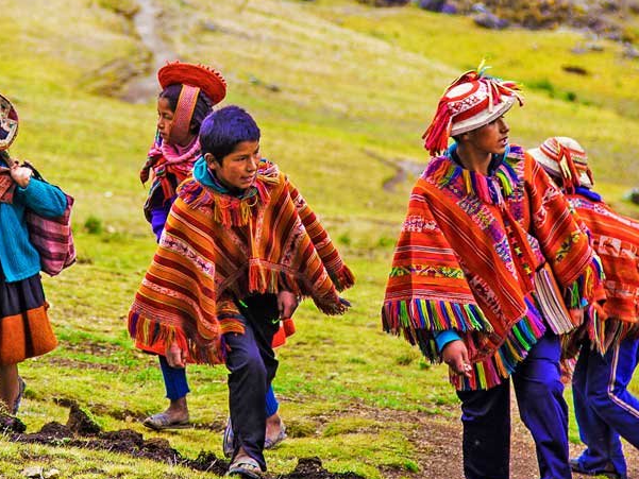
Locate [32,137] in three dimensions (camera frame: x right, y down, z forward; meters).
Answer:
(-5.85, -2.08, 24.80)

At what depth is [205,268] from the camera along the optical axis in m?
6.34

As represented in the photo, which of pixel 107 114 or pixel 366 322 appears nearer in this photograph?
pixel 366 322

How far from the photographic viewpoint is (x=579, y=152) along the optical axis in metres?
7.98

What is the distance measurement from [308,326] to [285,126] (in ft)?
73.5

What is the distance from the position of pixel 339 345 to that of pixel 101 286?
3039 millimetres

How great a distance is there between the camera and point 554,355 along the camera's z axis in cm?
647

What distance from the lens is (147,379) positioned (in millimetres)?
10014

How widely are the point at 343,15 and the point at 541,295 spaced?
64.2 m

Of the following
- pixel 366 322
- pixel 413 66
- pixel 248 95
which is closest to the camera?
pixel 366 322

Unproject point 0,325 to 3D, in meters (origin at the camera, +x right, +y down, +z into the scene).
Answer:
(-1.90, 0.51, 7.27)

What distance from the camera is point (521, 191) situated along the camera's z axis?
21.1ft

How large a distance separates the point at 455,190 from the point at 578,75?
173ft

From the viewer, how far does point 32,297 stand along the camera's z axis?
7.39m

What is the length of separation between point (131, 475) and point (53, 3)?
45863 millimetres

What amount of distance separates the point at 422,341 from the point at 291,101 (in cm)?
3579

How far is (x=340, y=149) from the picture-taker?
30.9m

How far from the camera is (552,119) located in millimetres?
43696

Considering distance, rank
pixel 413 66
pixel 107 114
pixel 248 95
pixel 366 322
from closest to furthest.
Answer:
1. pixel 366 322
2. pixel 107 114
3. pixel 248 95
4. pixel 413 66

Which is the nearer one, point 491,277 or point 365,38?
point 491,277

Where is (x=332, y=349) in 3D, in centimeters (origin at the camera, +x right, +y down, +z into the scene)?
(13, 109, 1198)

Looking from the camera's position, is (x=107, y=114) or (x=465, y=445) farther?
(x=107, y=114)

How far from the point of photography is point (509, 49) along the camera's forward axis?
62.1 meters
